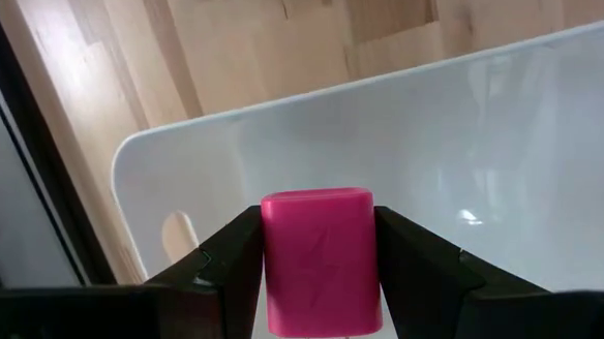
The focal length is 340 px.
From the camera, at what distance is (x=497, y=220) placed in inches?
6.46

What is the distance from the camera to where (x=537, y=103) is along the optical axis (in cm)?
14.4

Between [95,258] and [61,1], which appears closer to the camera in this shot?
[61,1]

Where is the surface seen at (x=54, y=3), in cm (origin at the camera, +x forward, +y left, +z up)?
(21.2, 16.2, 10.8)

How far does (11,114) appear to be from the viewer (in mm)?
233

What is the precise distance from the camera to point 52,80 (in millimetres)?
234

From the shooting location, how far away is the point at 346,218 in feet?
0.298

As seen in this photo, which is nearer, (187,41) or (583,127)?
(583,127)

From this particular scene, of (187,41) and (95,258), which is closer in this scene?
(187,41)

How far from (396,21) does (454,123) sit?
2.13 inches

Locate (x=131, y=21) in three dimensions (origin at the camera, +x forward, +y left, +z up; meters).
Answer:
(0.197, 0.103, 0.089)

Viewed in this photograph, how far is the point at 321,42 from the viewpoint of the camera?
166 millimetres

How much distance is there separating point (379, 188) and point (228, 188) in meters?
0.089

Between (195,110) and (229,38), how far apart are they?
4.8cm

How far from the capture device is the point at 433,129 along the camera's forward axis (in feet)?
0.523

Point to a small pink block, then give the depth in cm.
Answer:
[322,262], 9.2 cm

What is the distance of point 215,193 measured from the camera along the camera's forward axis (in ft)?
0.683
